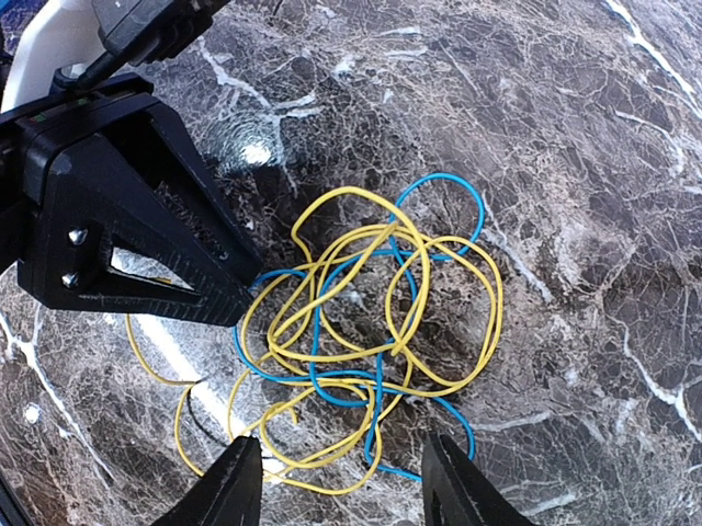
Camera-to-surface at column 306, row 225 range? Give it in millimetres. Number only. 175
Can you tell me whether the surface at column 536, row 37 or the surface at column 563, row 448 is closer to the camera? surface at column 563, row 448
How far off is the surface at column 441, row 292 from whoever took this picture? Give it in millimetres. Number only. 164
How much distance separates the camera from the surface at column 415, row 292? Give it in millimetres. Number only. 164
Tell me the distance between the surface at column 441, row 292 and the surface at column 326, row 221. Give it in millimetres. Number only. 62
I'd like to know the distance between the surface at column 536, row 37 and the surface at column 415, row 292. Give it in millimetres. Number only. 170
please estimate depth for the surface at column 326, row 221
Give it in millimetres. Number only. 174
